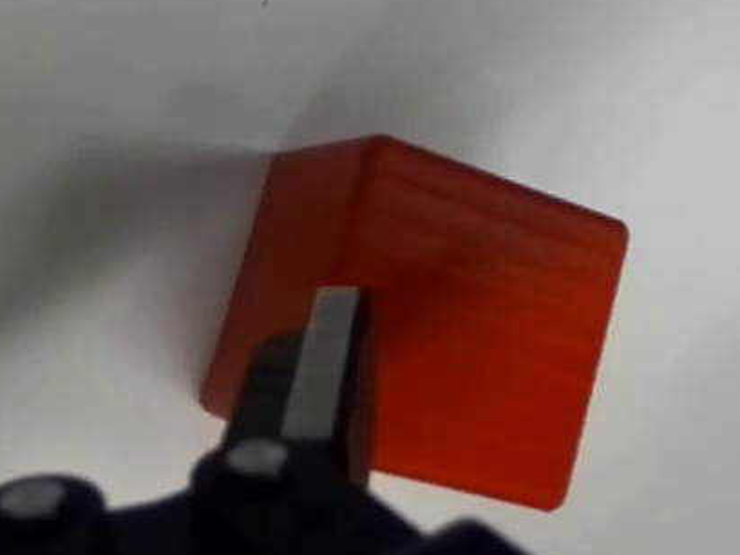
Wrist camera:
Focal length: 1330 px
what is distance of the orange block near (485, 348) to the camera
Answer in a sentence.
The camera is 215mm from the orange block near (485, 348).
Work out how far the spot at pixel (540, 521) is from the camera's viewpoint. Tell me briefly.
270mm from the camera.
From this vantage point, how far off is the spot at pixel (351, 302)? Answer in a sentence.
I'd estimate 151mm.
